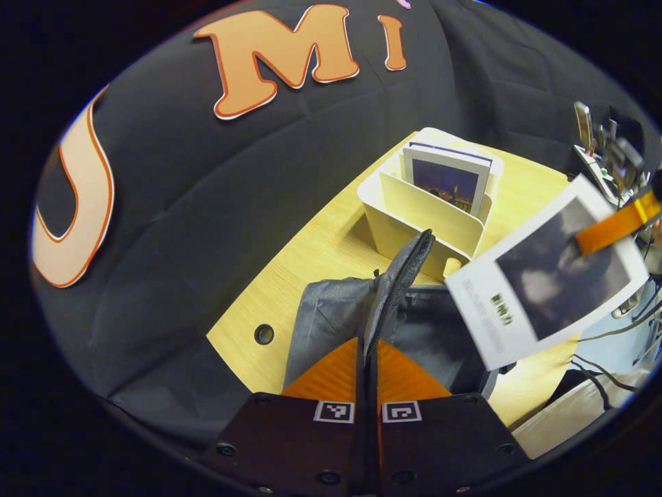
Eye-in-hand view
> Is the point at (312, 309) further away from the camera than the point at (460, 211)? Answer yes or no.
Yes.
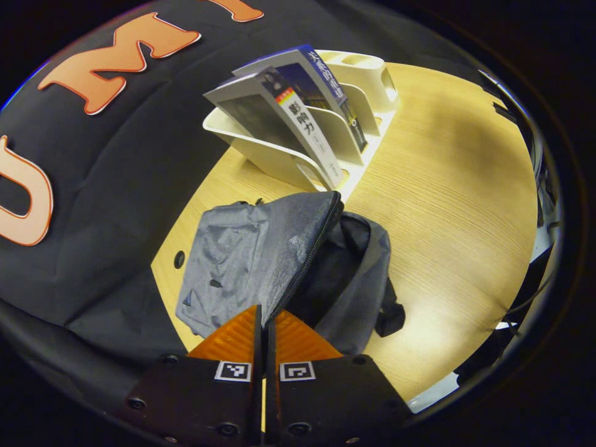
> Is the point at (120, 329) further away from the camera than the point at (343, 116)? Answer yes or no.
Yes.
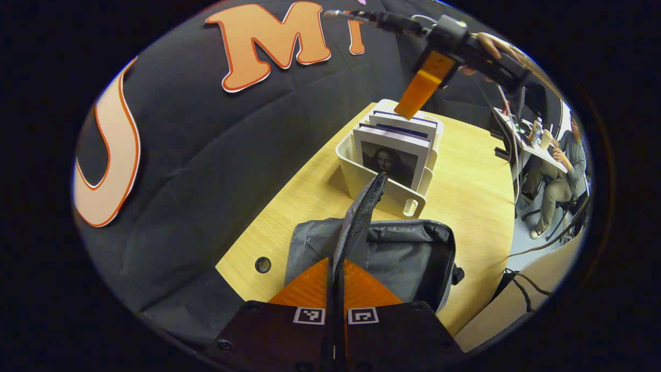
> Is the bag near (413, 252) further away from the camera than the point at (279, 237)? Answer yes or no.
No.
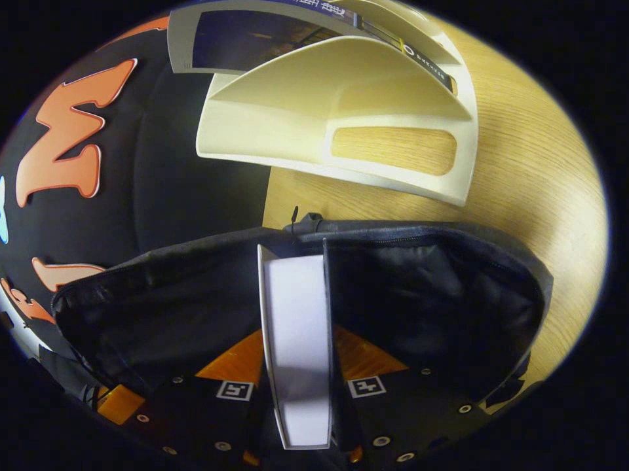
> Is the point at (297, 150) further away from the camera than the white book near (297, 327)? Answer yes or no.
Yes.
